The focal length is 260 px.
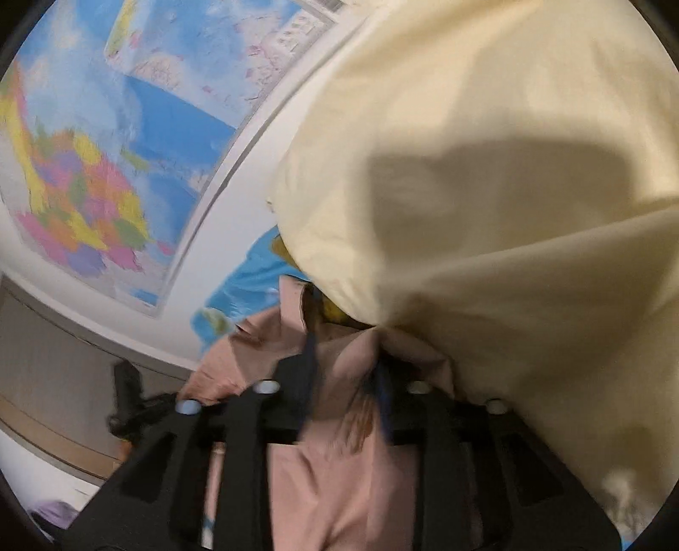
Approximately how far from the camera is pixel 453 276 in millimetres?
92

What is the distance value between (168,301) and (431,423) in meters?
0.72

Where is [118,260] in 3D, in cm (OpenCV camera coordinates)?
(-48.2, -2.9, 41.5)

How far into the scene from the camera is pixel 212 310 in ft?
1.86

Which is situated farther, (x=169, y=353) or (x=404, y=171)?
(x=169, y=353)

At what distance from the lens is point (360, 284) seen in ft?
0.42

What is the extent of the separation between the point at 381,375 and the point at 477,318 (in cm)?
4.3

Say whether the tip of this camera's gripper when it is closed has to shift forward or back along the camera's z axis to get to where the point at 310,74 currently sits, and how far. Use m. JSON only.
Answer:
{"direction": "forward", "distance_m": 0.028}

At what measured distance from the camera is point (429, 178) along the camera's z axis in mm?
101

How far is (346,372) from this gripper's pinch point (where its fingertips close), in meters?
0.03

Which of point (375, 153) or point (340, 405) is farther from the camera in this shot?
point (375, 153)

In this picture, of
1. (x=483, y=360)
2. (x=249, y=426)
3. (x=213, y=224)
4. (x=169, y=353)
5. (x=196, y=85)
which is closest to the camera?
(x=249, y=426)

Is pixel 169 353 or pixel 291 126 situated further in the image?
pixel 169 353

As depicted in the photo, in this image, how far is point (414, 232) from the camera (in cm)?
10.9

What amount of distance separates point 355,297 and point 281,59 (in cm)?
18.4

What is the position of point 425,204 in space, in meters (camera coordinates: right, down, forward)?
(0.037, -0.030, 0.106)

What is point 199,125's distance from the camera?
194mm

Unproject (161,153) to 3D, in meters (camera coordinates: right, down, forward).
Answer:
(-0.197, -0.133, 0.215)

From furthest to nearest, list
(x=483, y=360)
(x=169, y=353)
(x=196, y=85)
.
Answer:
(x=169, y=353), (x=196, y=85), (x=483, y=360)

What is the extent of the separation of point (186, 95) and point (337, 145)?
0.16 metres

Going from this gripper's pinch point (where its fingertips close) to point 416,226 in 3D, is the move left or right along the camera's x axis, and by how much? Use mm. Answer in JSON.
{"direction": "right", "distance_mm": 32}

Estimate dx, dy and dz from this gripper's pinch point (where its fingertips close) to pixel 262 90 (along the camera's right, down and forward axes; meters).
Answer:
(-0.065, -0.188, 0.040)

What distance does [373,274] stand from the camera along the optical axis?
0.12m

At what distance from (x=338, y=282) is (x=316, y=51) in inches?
6.68

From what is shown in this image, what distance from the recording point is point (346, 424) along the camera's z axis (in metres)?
0.09

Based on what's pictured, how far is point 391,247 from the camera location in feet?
0.38

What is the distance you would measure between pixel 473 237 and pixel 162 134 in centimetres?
28.9
